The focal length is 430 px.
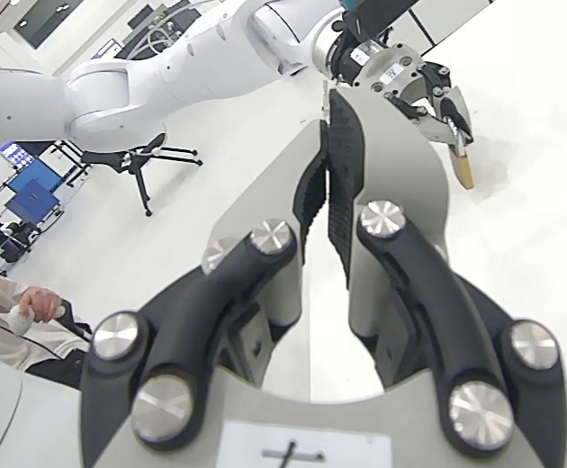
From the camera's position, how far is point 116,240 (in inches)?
154.23

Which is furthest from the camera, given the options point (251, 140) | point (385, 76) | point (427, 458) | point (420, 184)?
point (251, 140)

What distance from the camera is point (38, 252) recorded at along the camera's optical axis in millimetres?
5175

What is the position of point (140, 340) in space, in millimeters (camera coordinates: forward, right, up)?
(78, -23, -17)

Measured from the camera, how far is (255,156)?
314.3 cm

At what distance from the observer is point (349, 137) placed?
0.344ft

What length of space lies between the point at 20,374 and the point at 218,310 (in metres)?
0.448

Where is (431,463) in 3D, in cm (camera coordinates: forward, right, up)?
(6.0, 1.9, -2.9)

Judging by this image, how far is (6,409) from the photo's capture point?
0.401 metres

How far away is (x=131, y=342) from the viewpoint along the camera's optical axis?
0.253ft

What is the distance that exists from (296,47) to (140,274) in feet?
9.591

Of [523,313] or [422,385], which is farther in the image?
[523,313]

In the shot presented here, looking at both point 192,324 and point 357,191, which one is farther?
point 357,191

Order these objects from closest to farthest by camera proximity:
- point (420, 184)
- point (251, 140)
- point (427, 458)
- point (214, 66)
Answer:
1. point (427, 458)
2. point (420, 184)
3. point (214, 66)
4. point (251, 140)

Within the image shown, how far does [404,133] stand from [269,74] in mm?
419

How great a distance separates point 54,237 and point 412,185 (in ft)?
18.965

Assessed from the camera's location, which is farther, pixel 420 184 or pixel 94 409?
pixel 420 184

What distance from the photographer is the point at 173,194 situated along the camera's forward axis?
150.22 inches

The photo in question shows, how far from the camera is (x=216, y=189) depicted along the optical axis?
10.675 ft

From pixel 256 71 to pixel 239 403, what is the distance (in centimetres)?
46.4

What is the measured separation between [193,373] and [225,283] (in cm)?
1.8

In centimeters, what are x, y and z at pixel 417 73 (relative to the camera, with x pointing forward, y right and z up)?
(38.5, 13.1, 14.9)

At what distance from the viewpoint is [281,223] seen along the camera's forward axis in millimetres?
94
